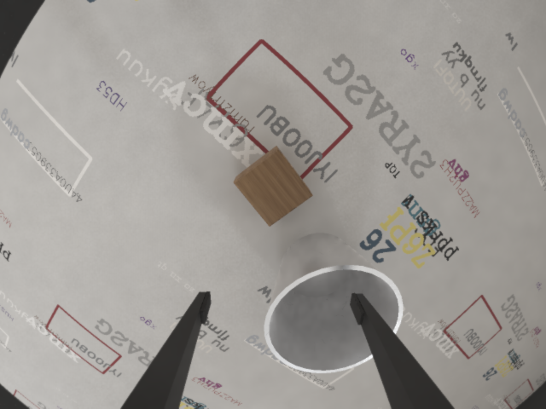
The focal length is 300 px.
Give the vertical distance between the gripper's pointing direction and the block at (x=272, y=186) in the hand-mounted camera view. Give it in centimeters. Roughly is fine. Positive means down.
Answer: -5
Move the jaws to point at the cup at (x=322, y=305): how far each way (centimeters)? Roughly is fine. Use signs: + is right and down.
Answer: [+4, +6]
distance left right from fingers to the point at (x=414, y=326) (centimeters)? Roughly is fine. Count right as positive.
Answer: +15
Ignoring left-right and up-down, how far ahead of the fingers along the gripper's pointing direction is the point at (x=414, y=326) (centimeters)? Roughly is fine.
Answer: 9
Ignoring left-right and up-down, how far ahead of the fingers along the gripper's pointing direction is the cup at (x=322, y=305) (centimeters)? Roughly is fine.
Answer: 7
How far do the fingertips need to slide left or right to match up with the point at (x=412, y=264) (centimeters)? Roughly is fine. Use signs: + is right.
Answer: +13
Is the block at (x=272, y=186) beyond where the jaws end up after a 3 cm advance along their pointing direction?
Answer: yes
